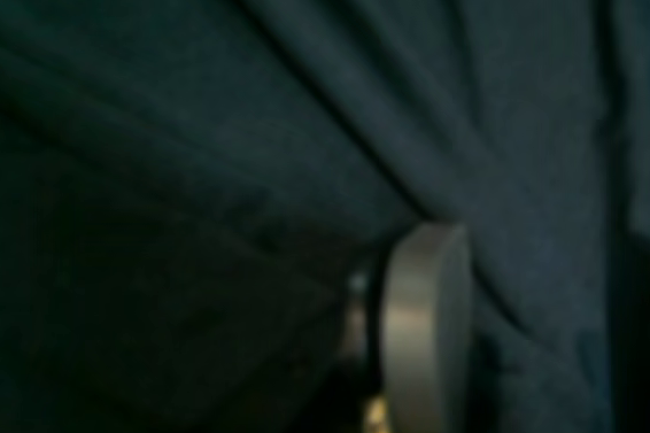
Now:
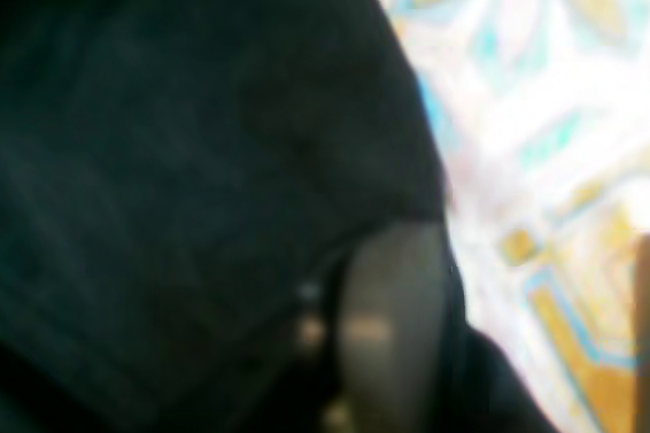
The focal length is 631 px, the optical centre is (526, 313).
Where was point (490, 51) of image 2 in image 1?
out of view
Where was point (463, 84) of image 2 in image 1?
out of view
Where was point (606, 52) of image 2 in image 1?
out of view
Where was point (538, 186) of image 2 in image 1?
out of view
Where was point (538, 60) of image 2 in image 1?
out of view
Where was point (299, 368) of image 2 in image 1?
on the gripper
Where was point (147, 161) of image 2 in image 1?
out of view
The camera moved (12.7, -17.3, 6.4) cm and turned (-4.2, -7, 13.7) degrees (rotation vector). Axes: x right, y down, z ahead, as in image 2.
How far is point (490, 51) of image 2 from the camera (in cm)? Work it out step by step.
Same point in image 1: out of view, so can't triangulate
Estimated depth ≈ 12.5 cm
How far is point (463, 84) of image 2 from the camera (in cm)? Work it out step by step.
Same point in image 1: out of view, so can't triangulate
Estimated depth ≈ 12.6 cm
